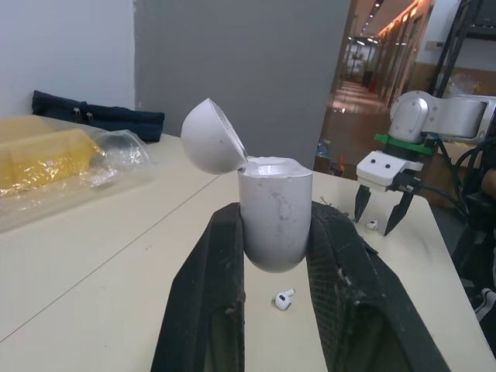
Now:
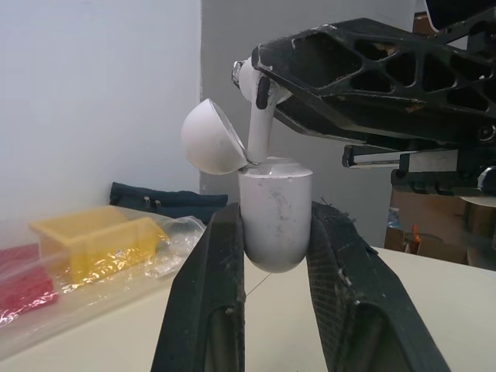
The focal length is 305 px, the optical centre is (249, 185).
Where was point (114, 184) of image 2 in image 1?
[36, 92]
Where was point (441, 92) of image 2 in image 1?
moved
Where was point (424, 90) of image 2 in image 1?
moved
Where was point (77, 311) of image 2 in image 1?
[9, 215]
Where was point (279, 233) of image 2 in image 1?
moved
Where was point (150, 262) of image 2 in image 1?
[85, 172]
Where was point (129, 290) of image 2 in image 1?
[64, 197]
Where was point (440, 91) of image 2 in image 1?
moved
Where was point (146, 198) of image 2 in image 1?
[76, 110]
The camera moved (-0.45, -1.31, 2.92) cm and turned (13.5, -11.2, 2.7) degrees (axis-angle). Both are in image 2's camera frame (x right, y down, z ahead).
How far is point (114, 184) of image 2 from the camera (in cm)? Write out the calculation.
Same point in image 1: (36, 92)
Lens distortion: small
Corrected for the turn = (36, 92) rotated by (-13.5, 11.2, -2.7) degrees = (119, 180)
Shift in x = 119 - 114 = 5 px, too small to triangulate
Depth by eye ~ 72.4 cm
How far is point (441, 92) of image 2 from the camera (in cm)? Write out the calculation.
Same point in image 1: it moved, so can't triangulate
Depth by eye ~ 7.2 cm
